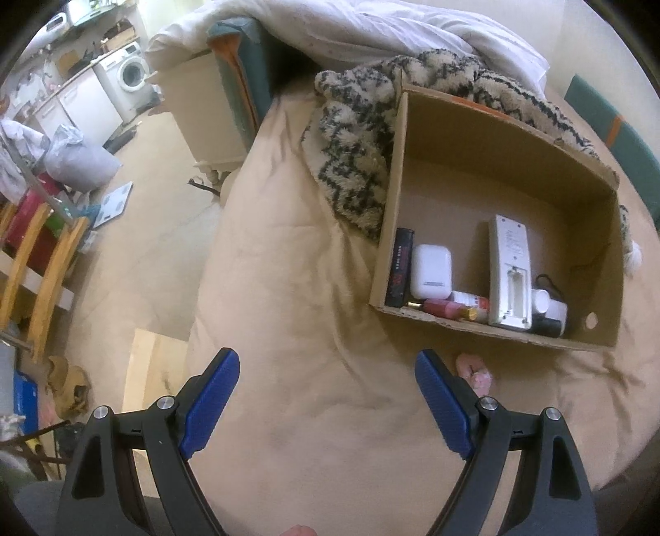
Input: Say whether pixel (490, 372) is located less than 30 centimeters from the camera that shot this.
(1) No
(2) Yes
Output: 2
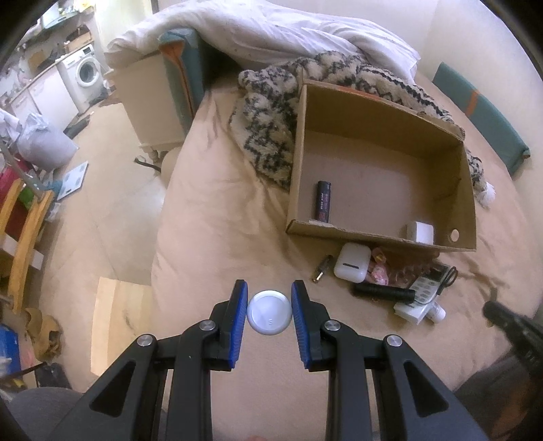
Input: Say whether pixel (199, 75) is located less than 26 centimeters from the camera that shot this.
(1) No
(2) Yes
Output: 1
